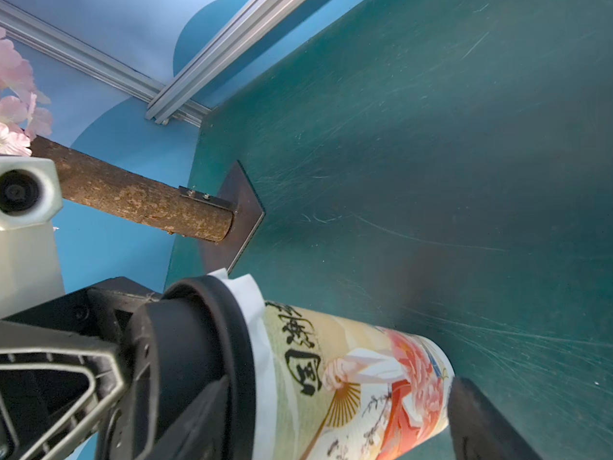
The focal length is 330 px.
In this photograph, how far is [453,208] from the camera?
0.743 feet

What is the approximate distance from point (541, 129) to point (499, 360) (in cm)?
13.6

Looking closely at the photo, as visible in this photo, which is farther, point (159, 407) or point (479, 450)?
point (159, 407)

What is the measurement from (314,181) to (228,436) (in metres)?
0.276

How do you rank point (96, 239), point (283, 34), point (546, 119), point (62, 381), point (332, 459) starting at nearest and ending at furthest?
point (332, 459), point (62, 381), point (546, 119), point (283, 34), point (96, 239)

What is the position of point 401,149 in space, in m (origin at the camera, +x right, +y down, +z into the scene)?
(0.083, -0.065, 0.274)

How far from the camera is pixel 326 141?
1.157ft

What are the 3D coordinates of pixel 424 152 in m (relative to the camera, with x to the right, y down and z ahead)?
(0.096, -0.059, 0.256)

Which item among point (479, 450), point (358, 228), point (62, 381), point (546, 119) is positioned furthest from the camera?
point (358, 228)

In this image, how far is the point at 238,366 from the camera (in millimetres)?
105

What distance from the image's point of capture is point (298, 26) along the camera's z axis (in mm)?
457

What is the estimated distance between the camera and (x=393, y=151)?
0.280 meters

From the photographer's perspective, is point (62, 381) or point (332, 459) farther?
point (62, 381)

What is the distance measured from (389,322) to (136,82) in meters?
0.686

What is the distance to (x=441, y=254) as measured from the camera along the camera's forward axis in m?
0.226

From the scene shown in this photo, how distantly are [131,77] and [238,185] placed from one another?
0.391 meters

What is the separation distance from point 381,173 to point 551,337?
0.547 ft

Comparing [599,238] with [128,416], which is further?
[599,238]

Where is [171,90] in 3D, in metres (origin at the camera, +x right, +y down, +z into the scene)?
(-0.256, -0.252, 0.645)

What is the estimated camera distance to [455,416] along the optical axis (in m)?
0.083

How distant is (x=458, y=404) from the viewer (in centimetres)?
8.1

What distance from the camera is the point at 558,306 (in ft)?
0.556

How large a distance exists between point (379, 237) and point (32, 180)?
0.730 ft
